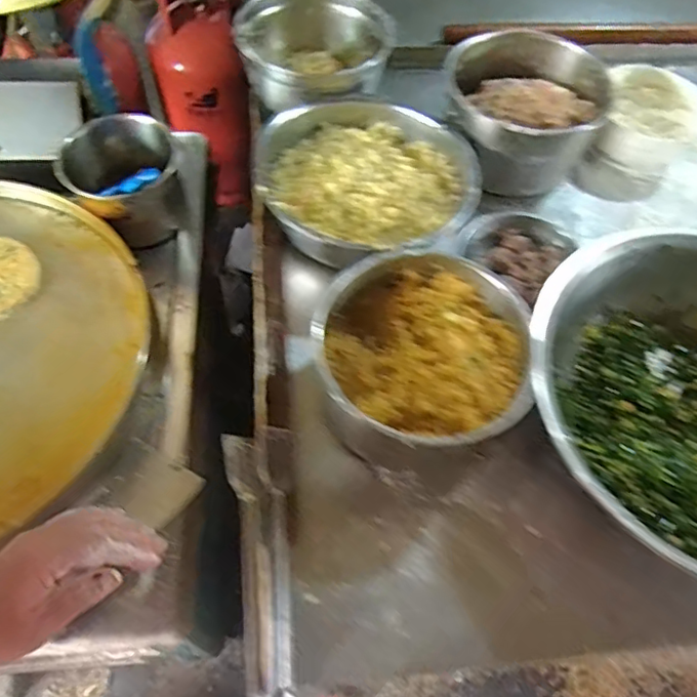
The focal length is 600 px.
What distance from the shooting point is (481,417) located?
575 mm

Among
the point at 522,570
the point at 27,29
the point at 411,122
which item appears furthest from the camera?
the point at 27,29

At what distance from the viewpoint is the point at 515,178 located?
2.685ft

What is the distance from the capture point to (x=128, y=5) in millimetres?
2157

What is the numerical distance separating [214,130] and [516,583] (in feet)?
4.40

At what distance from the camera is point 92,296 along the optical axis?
0.79 metres

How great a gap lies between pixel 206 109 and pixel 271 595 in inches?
48.26

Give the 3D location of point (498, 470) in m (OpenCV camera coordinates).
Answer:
(0.157, 0.128, 0.630)

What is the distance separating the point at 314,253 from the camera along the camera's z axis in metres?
0.77

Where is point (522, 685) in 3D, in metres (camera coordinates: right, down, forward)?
(0.346, 0.671, 1.203)

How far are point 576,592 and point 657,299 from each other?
13.87 inches

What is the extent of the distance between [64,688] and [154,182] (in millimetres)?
947

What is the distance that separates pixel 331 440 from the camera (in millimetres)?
659

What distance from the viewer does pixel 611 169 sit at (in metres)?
0.84

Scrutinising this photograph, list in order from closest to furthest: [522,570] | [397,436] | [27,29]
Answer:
1. [397,436]
2. [522,570]
3. [27,29]

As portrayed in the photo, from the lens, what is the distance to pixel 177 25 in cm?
137.6

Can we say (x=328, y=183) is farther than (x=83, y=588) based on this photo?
Yes

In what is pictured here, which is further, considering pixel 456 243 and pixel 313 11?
pixel 313 11

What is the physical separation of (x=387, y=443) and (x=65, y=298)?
46.3cm

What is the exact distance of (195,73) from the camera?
1.41 m

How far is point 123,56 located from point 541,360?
48.07 inches

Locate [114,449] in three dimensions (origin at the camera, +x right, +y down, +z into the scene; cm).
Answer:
(-27.5, 11.9, 71.0)

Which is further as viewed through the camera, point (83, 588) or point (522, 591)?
point (522, 591)
